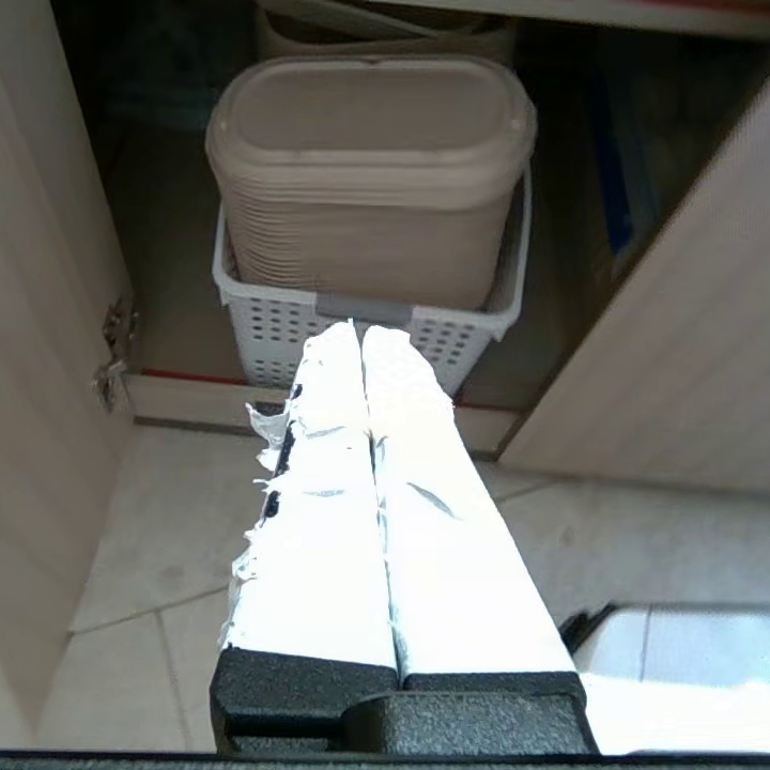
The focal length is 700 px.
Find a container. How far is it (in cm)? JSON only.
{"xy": [369, 151], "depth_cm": 48.6}
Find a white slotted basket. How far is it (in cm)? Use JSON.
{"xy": [279, 317], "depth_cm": 60.8}
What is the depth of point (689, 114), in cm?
64.8
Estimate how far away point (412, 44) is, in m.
0.548
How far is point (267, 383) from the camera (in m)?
0.713
